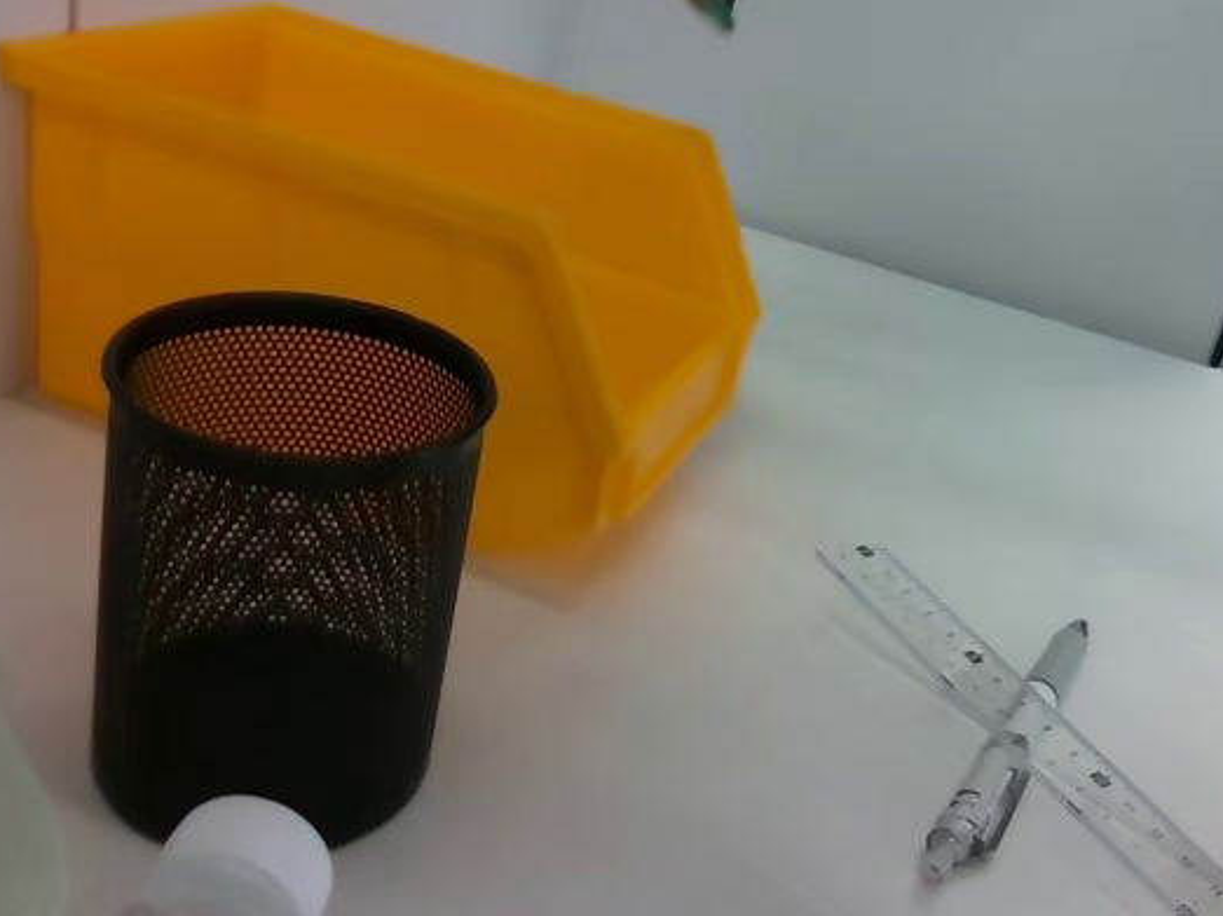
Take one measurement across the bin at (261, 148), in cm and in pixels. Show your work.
True size ≈ 24.1 cm
Opposite edges: (31, 183), (732, 391)
Apparent size = √((732 − 31)² + (391 − 183)²) = 731 px
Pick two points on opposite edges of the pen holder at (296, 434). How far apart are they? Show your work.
True size ≈ 7.5 cm
Opposite edges: (101, 564), (457, 574)
Apparent size = √((457 − 101)² + (574 − 564)²) = 356 px
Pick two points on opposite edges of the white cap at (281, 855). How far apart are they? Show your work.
True size ≈ 2.9 cm
Opposite edges: (190, 814), (331, 878)
Apparent size = √((331 − 190)² + (878 − 814)²) = 155 px
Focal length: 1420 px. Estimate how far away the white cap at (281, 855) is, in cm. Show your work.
Distance from the camera = focal length × true size / apparent size = 1420 × 2.9 / 155 = 26.6 cm
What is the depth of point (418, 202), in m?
0.402
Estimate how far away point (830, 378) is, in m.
0.649
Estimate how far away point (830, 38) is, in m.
0.798
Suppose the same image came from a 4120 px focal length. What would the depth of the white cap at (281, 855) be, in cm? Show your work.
Distance from the camera = focal length × true size / apparent size = 4120 × 2.9 / 155 = 77.1 cm
